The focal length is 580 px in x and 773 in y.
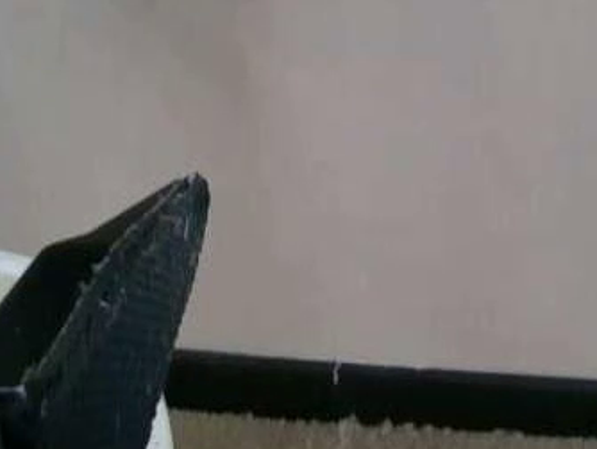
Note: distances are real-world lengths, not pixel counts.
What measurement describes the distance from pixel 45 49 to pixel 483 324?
38.6 centimetres

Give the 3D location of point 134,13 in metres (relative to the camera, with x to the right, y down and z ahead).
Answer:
(-0.115, -0.114, 0.433)

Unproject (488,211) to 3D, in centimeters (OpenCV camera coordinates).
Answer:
(15.3, -0.8, 45.1)

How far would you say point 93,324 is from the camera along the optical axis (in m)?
0.08

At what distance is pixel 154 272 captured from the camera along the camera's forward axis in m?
0.10

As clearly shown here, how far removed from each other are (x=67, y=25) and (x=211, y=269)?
7.08 inches

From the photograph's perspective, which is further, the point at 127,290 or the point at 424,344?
the point at 424,344

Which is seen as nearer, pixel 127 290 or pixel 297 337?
pixel 127 290

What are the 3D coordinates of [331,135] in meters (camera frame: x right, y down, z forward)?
(0.027, -0.052, 0.447)

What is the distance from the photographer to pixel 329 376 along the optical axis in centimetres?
51.1

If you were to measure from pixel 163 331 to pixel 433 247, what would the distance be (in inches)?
15.57

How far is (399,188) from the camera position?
0.46 metres

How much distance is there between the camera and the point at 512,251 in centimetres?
46.2

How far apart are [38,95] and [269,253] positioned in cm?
19.8

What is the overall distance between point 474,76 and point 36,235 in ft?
1.23

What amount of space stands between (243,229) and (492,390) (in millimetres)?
235

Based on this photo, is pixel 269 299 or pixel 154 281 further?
pixel 269 299

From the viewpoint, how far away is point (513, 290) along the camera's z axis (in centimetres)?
47.8

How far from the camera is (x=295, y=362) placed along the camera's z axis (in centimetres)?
52.7

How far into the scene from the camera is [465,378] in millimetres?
495

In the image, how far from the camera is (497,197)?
0.45m
